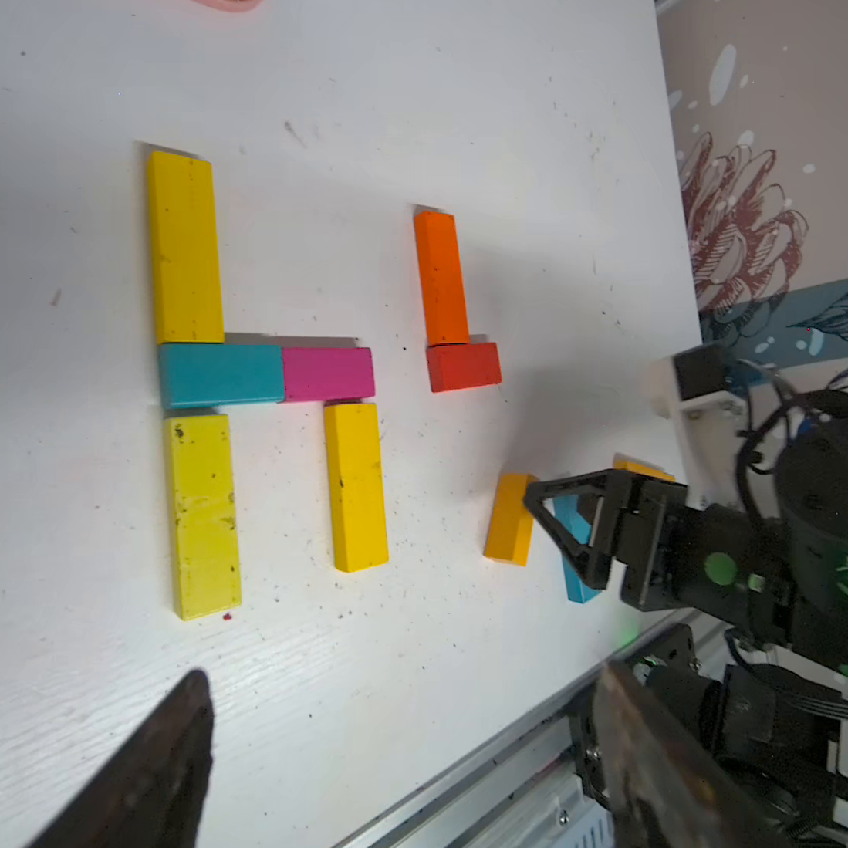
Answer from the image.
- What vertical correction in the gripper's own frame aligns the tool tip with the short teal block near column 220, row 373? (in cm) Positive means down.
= 2.0
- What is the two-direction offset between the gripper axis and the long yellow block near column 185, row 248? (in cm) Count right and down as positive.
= [-10.6, -3.3]
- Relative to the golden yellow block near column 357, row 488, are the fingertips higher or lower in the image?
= lower
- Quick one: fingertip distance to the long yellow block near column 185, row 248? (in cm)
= 22.5
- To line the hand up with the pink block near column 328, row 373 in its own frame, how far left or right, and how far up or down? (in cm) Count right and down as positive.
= [-4.1, 3.6]
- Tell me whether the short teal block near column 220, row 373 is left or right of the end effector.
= left
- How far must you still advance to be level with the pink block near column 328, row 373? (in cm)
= 20.7
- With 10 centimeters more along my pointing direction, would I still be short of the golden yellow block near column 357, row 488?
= yes
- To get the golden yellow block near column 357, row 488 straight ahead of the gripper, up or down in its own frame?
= down
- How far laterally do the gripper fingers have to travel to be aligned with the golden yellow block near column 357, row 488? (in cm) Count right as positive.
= -2.4
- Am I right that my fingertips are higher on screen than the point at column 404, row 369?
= no
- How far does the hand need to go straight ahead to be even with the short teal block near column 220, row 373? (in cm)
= 17.3
